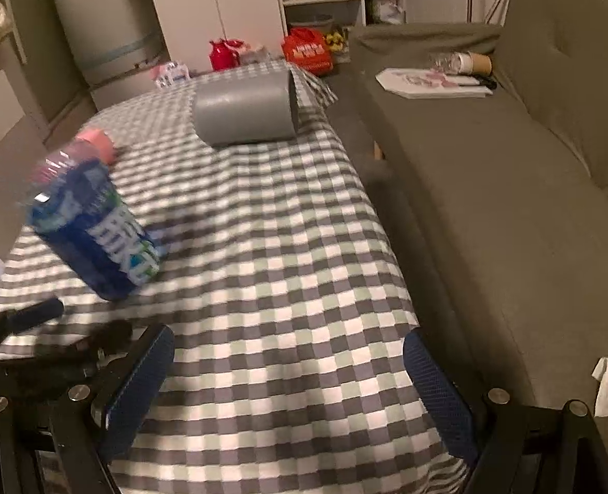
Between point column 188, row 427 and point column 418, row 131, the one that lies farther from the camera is point column 418, row 131.
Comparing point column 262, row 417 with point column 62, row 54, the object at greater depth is point column 62, row 54.
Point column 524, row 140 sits 62.2 cm from the camera.
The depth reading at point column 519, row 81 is 71.3 cm.
